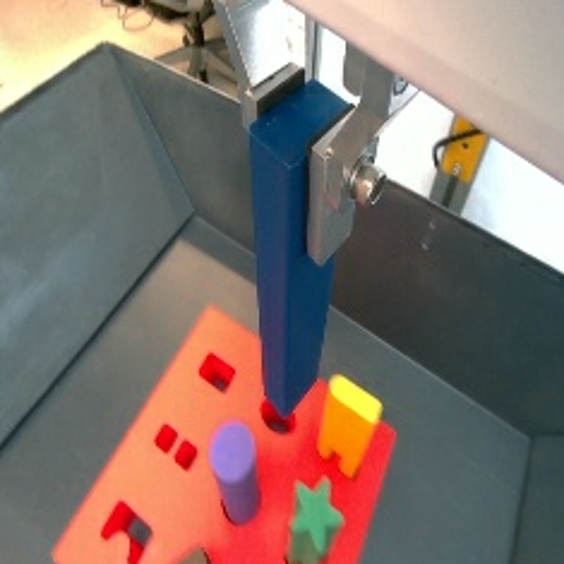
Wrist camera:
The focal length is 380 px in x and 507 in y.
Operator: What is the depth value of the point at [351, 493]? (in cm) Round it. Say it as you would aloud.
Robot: thirty-four centimetres
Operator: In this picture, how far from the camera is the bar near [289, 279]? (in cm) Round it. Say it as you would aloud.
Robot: fifteen centimetres
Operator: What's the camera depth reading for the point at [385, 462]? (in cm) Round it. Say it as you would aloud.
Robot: thirty-six centimetres
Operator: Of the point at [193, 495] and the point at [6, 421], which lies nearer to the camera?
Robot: the point at [193, 495]
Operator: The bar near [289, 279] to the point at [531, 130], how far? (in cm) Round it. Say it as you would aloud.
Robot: ten centimetres
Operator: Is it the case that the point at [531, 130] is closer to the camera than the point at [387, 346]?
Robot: yes
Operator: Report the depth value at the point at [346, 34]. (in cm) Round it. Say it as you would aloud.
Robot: eight centimetres
